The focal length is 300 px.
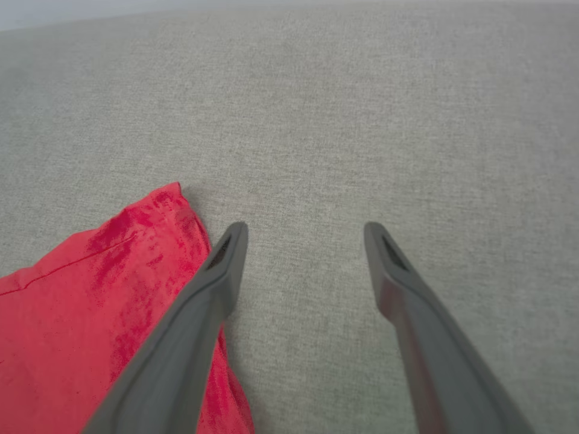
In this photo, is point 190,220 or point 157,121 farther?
point 157,121

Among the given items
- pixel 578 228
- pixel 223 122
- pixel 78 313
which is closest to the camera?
pixel 578 228

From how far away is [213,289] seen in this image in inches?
3.11

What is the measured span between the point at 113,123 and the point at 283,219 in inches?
6.70

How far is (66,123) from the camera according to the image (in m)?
0.252

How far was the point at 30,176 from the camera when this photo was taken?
0.765 feet

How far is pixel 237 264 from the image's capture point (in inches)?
3.64

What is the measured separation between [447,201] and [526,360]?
3.47 inches

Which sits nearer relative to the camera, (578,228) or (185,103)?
(578,228)

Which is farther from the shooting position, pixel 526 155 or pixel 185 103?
pixel 185 103

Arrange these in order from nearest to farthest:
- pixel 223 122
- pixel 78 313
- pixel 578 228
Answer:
1. pixel 578 228
2. pixel 78 313
3. pixel 223 122

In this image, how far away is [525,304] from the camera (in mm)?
141

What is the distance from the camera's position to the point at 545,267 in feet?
0.475

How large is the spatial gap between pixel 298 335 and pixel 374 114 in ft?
0.494

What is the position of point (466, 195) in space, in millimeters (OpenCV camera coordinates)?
(103, -13, 166)

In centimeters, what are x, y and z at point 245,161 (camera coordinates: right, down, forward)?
(-3.0, -3.8, 20.0)

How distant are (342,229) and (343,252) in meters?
0.014

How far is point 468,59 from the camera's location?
211 mm

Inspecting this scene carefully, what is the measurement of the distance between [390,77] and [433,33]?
67 millimetres

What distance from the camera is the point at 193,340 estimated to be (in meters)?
0.067

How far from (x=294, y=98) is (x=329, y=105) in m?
0.027

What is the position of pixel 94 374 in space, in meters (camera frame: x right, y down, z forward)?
(-0.105, 0.085, 0.160)

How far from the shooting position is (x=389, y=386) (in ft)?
0.449
